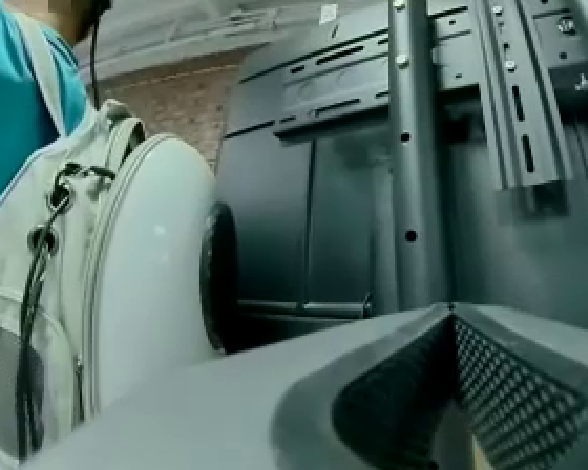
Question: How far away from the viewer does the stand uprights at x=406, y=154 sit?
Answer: 0.253 m

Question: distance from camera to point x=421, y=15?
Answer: 0.277 m

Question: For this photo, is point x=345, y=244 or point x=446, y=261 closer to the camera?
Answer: point x=446, y=261

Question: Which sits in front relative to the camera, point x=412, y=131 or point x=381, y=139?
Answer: point x=412, y=131

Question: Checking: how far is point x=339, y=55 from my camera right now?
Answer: 0.406 m

